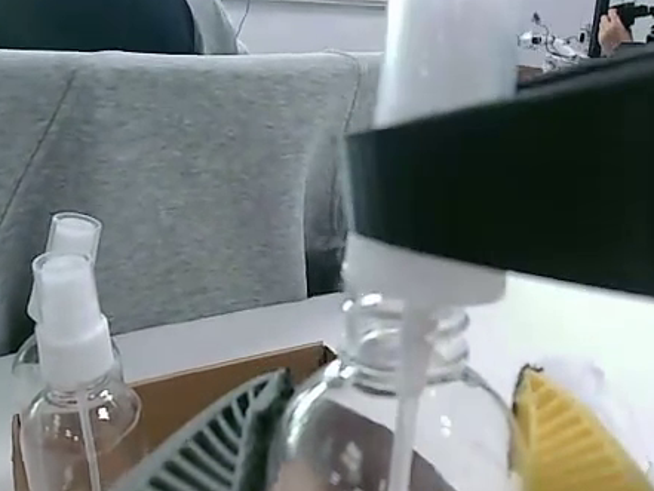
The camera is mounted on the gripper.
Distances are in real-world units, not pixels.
Let me check the distance from the point at (71, 260) to the point at (178, 367). A rough figure will do.
roughly 235mm

What depth does the camera see the point at (521, 249) at? A rough figure will do.
roughly 72mm

Work out how far the point at (552, 399) is from the camera's viewpoint. A rough figure will do.
roughly 111mm

how far past the point at (51, 301) is the point at (227, 371), depth-wise
A rough figure will do.
roughly 127mm

Depth of the point at (71, 260) from the viewer? A rough figure will do.
roughly 237mm

